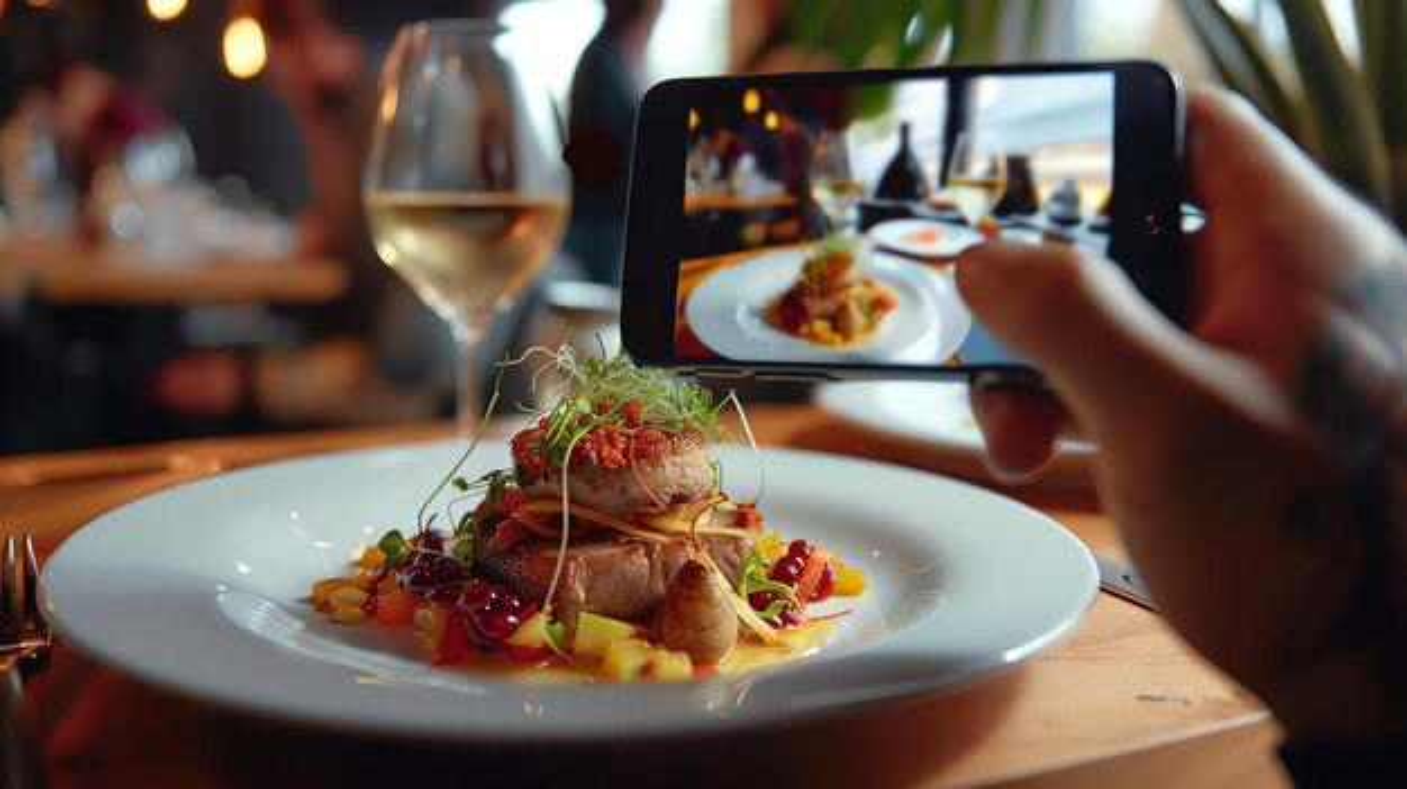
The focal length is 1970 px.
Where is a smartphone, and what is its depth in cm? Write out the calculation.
Location: (886, 210)
Endpoints: (625, 259), (1178, 156)
Apparent size = √((1178 - 625)² + (259 - 156)²) = 563 px
Real size ≈ 15.7 cm
Distance from the camera = focal length × real size / apparent size = 1970 × 15.7 / 563 = 54.9 cm
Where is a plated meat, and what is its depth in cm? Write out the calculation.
Location: (605, 569)
Endpoints: (477, 565), (745, 558)
Apparent size = √((745 - 477)² + (565 - 558)²) = 268 px
Real size ≈ 7.6 cm
Distance from the camera = focal length × real size / apparent size = 1970 × 7.6 / 268 = 55.9 cm
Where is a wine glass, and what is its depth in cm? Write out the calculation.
Location: (461, 178)
Endpoints: (452, 21), (475, 430)
Apparent size = √((475 - 452)² + (430 - 21)²) = 410 px
Real size ≈ 15.0 cm
Distance from the camera = focal length × real size / apparent size = 1970 × 15.0 / 410 = 72.1 cm
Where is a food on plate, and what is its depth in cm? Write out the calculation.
Location: (601, 547)
Endpoints: (313, 587), (857, 569)
Apparent size = √((857 - 313)² + (587 - 569)²) = 544 px
Real size ≈ 15.7 cm
Distance from the camera = focal length × real size / apparent size = 1970 × 15.7 / 544 = 56.9 cm
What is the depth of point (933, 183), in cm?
55.3
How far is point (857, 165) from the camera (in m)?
0.56
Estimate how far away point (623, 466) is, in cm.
57.7
